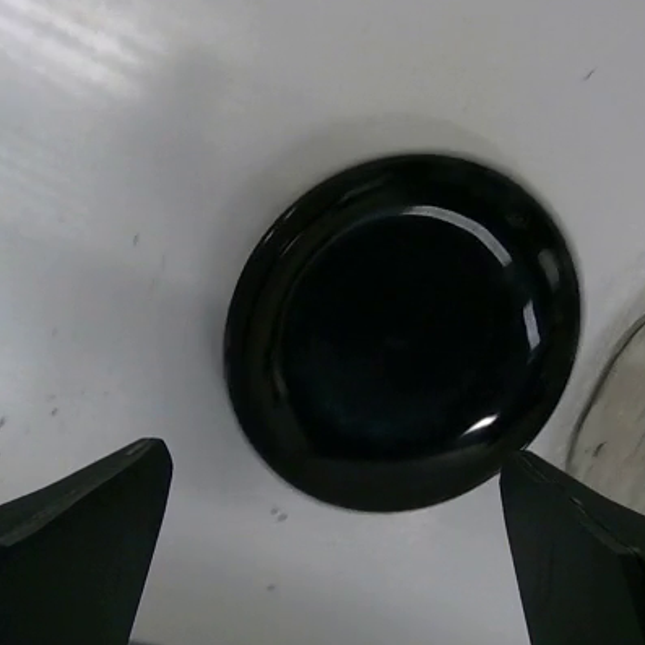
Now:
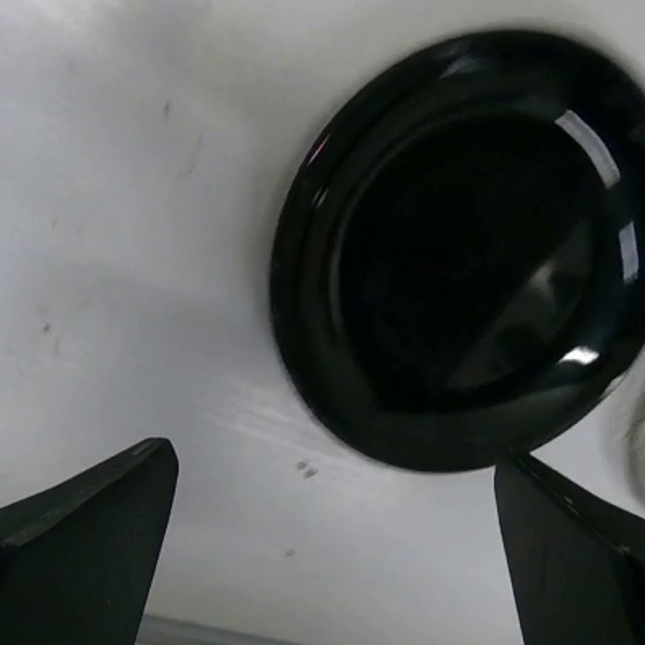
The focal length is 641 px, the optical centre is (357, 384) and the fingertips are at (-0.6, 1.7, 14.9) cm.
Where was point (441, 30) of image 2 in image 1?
[374, 151]
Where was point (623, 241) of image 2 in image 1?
[525, 313]
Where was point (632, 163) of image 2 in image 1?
[519, 247]
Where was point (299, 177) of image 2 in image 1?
[254, 256]
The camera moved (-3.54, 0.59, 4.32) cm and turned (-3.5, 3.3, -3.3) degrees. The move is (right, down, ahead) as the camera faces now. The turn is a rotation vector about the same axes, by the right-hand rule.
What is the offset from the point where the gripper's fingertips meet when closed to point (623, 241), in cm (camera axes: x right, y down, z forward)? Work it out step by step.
Match in image 1: (525, 313)
Lens distortion: small
Without the rotation = (525, 313) rotated by (3.5, -3.3, 3.3) degrees = (492, 283)
Shift in x = 492 - 623 = -131 px
Pixels from centre = 492 - 357 = 135 px
Depth = (focal length · move right - pixels from centre · move ahead) / shift = (641 · (-3.54) - 135 · 4.32) / (-131) = (-2269.14 - 583.2) / (-131) = -2852.34 / (-131) = 21.8 cm
Right of the camera = (x - centre x) · depth / focal length = (623 - 357) · 21.8 / 641 = 9.0 cm
Down from the camera = (y - centre y) · depth / focal length = (241 - 384) · 21.8 / 641 = -4.9 cm
Offset = (right, down, depth) - fingertips = (9.0, -4.9, 21.8) - (-0.6, 1.7, 14.9) = (9.6, -6.6, 6.9) cm
Is that point where the fingertips would close? no
